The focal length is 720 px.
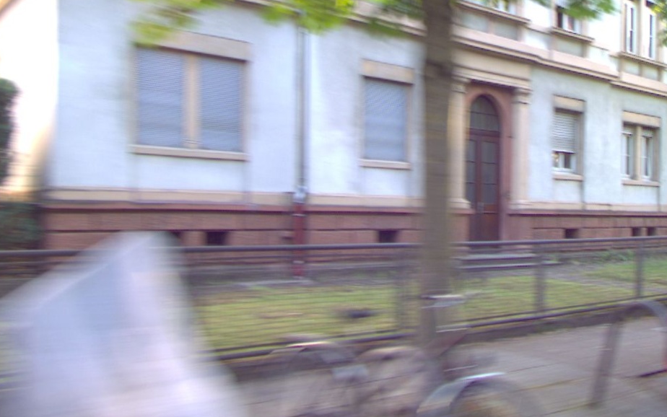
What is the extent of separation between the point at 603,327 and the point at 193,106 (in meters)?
7.51

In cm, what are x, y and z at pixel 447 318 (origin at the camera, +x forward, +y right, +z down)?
(827, 133, 124)

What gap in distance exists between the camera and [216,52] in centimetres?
1248

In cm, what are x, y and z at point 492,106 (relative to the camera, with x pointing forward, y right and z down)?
(1636, 371, -229)

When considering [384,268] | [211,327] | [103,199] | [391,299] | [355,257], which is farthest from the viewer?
[384,268]

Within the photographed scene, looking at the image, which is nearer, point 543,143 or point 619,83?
point 543,143

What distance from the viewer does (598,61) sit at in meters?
18.0

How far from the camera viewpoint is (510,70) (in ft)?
52.6

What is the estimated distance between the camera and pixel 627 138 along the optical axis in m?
19.8

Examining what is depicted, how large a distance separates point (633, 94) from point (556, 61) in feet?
13.3

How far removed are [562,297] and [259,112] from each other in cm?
608

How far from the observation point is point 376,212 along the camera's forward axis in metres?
13.9

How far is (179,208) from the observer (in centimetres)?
1199

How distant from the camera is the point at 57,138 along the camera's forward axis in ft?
36.1

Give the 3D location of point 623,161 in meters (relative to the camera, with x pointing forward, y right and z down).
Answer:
(19.24, 8.07, -1.26)

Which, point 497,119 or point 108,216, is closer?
point 108,216

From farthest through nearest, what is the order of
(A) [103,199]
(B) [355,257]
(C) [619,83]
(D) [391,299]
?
(C) [619,83], (A) [103,199], (D) [391,299], (B) [355,257]

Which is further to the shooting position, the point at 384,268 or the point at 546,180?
the point at 546,180

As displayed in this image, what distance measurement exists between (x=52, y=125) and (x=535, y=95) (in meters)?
10.7

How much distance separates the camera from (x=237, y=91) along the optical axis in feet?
41.8

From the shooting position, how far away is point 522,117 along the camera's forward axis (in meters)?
16.3

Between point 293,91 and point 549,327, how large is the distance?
6.93m

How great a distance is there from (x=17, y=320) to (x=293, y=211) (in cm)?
534
